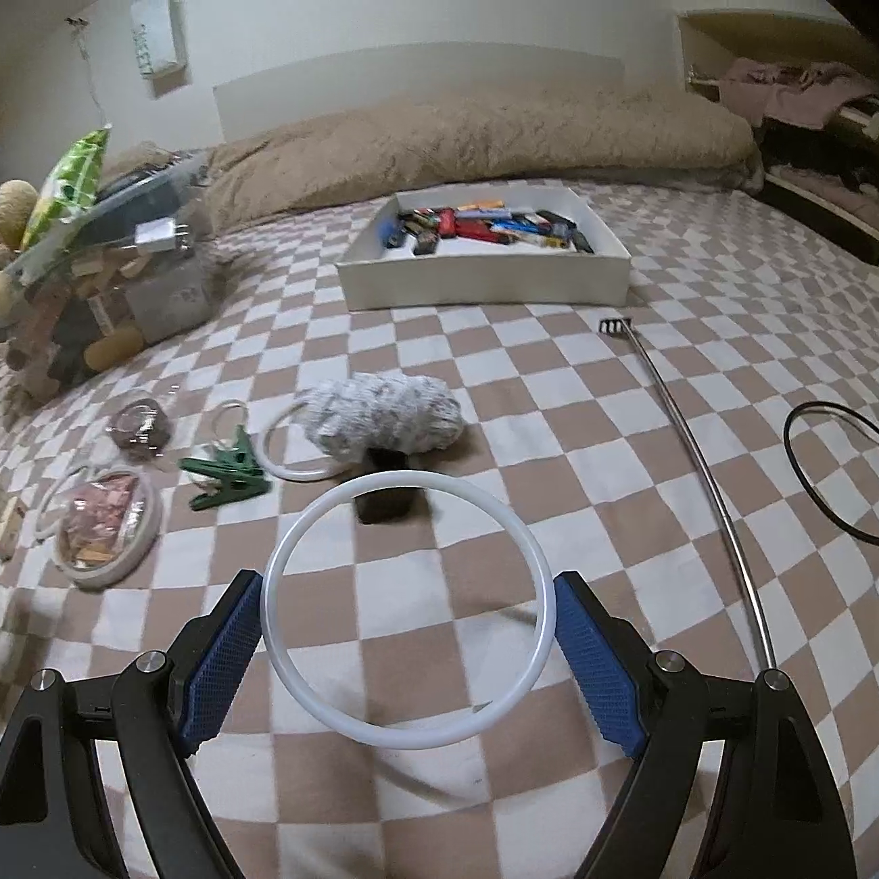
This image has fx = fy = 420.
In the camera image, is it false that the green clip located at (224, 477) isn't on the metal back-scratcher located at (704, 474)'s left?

Yes.

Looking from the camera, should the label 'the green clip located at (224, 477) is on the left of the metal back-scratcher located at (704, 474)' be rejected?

No.

